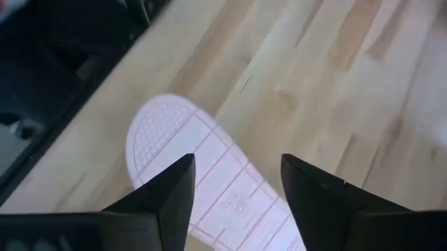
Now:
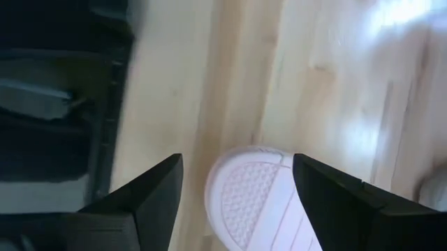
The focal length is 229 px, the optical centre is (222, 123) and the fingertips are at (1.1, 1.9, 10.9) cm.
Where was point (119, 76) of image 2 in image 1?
[127, 45]
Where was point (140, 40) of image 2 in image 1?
[151, 30]
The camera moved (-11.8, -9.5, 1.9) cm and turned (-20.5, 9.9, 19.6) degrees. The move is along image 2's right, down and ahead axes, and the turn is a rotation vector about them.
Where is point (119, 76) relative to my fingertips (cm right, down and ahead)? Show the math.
In image 1: (127, 45)
Lens distortion: small
Corrected for the turn = (127, 45) rotated by (20.5, -9.9, -19.6) degrees = (6, -18)
Disparity in x = 6 - 119 = -113 px
Pixels from centre = 6 - 222 = -216 px
Depth = (focal length * move right - pixels from centre * move ahead) / disparity = (229 * (-11.8) - (-216) * 1.9) / (-113) = (-2702.2 - (-410.4)) / (-113) = -2291.8 / (-113) = 20.3 cm
Right of the camera = (x - centre x) * depth / focal length = (119 - 222) * 20.3 / 229 = -9.1 cm
Down from the camera = (y - centre y) * depth / focal length = (76 - 123) * 20.3 / 229 = -4.2 cm
From the fingertips = (right, down, depth) - fingertips = (-9.1, -4.2, 20.3) - (1.1, 1.9, 10.9) = (-10.2, -6.1, 9.4) cm
Is that point where the fingertips would close? no
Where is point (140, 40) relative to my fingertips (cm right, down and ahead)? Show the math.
In image 1: (151, 30)
Lens distortion: small
Corrected for the turn = (151, 30) rotated by (20.5, -9.9, -19.6) degrees = (26, -50)
Disparity in x = 26 - 140 = -114 px
Pixels from centre = 26 - 222 = -196 px
Depth = (focal length * move right - pixels from centre * move ahead) / disparity = (229 * (-11.8) - (-196) * 1.9) / (-114) = (-2702.2 - (-372.4)) / (-114) = -2329.8 / (-114) = 20.4 cm
Right of the camera = (x - centre x) * depth / focal length = (140 - 222) * 20.4 / 229 = -7.3 cm
Down from the camera = (y - centre y) * depth / focal length = (40 - 123) * 20.4 / 229 = -7.4 cm
From the fingertips = (right, down, depth) - fingertips = (-7.3, -7.4, 20.4) - (1.1, 1.9, 10.9) = (-8.4, -9.3, 9.5) cm
Is that point where the fingertips would close? no
